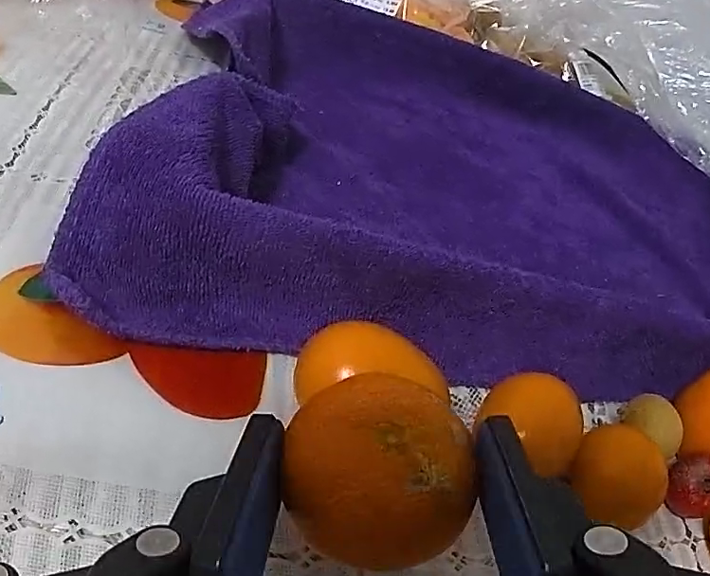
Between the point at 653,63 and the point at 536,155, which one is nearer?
the point at 536,155

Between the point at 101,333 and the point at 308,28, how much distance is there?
0.215 meters

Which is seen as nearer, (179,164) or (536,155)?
(179,164)

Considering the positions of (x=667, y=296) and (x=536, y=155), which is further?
(x=536, y=155)

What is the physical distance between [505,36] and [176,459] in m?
0.366

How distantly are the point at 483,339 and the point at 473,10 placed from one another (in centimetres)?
31.3

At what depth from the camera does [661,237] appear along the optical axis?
0.291m

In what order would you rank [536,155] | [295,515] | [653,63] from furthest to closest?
[653,63] > [536,155] > [295,515]

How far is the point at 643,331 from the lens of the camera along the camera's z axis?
0.182 metres

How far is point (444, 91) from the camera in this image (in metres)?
0.323

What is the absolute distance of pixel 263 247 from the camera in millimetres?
151

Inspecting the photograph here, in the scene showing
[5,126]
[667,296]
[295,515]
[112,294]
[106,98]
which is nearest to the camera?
[295,515]

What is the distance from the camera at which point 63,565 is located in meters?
0.105

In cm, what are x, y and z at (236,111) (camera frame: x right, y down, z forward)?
(-4.0, -6.0, 18.9)

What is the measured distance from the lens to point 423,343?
173 mm

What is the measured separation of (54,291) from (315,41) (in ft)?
0.697

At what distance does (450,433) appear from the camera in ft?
0.348

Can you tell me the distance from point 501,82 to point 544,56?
6.9 centimetres

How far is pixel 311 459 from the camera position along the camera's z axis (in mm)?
102

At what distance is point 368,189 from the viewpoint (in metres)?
0.232

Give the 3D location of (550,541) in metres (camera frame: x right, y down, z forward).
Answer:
(0.027, 0.035, 0.073)

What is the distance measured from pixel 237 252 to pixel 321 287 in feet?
0.083

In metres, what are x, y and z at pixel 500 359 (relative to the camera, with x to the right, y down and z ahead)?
(0.045, 0.023, 0.179)
